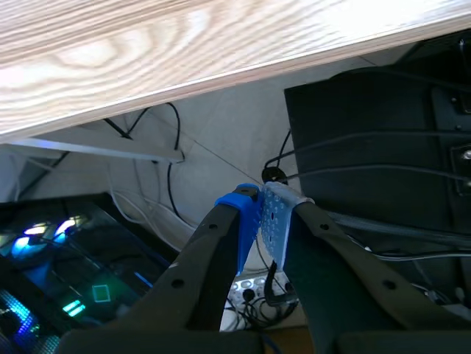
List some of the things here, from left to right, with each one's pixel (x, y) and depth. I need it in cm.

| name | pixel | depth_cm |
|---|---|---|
| white cable | [16, 172] | 93.0 |
| white power strip | [241, 283] | 86.2 |
| black cable | [251, 314] | 86.5 |
| black cable | [366, 167] | 33.9 |
| black cable | [447, 238] | 29.4 |
| black cable | [456, 86] | 30.9 |

